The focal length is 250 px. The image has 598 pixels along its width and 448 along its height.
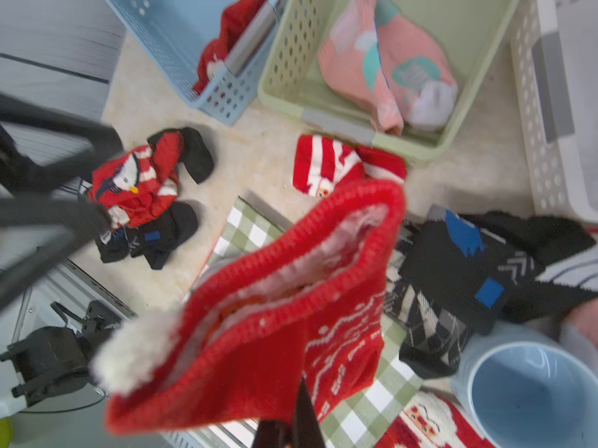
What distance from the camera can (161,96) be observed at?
0.444 metres

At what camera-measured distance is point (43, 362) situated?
1.032 feet

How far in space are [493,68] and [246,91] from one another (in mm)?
292

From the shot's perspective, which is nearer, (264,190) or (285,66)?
(285,66)

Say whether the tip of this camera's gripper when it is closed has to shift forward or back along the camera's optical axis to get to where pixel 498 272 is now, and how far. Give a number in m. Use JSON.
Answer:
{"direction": "forward", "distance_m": 0.135}

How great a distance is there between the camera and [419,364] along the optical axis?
255mm

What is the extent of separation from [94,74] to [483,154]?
683 millimetres

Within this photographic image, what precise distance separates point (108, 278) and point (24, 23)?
1.339 feet

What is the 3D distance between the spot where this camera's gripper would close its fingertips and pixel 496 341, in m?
0.208

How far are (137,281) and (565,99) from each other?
0.580 meters

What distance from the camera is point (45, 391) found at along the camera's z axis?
310 mm

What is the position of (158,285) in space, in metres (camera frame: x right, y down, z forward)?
(-0.246, 0.101, 0.424)

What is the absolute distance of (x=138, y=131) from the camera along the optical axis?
45.5cm

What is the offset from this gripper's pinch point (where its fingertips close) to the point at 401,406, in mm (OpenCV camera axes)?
(120, 140, 190)

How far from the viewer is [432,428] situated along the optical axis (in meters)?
0.271

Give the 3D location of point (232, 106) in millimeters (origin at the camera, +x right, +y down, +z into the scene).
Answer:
(-95, -152, 358)

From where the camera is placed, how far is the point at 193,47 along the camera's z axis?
1.394 feet

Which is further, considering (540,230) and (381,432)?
(381,432)

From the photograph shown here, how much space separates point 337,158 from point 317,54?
145 mm

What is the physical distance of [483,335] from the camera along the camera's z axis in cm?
22.6

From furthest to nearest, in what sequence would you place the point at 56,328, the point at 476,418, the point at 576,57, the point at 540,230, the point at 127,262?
1. the point at 127,262
2. the point at 56,328
3. the point at 576,57
4. the point at 540,230
5. the point at 476,418

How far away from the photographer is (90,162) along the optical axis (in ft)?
0.487

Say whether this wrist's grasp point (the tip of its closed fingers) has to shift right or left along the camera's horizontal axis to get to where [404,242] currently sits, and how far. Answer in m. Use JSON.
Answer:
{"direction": "right", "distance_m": 0.117}

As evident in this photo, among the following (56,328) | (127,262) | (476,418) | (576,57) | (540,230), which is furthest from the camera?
(127,262)

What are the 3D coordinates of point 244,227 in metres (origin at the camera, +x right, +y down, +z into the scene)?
(-0.079, 0.006, 0.360)

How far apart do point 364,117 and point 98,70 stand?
1.780 ft
